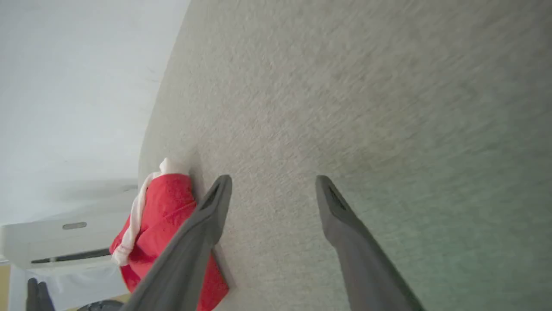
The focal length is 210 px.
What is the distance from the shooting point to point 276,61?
0.135m

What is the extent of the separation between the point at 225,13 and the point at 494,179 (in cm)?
22.0

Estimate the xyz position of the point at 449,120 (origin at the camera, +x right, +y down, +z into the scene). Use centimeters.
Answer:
(6.2, -1.2, 7.4)

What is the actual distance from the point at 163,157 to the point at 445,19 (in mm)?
342

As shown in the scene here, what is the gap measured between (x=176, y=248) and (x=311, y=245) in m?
0.079

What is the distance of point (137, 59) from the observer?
1.738ft

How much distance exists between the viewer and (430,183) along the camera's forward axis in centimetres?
8.0

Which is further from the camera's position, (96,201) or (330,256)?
(96,201)

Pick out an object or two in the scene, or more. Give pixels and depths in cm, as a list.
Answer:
- garment (160, 224): 19.6 cm

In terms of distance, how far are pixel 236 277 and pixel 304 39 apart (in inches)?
7.37

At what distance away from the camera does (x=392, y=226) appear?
0.090 metres

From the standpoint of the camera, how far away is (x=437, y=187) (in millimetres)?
78

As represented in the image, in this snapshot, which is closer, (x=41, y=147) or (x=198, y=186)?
(x=198, y=186)

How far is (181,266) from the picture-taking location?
0.206 ft

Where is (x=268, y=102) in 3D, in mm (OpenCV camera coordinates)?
(-4, -35, 140)

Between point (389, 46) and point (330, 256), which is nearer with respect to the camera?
point (389, 46)

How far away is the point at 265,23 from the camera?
0.144m

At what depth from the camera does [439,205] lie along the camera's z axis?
0.078 metres
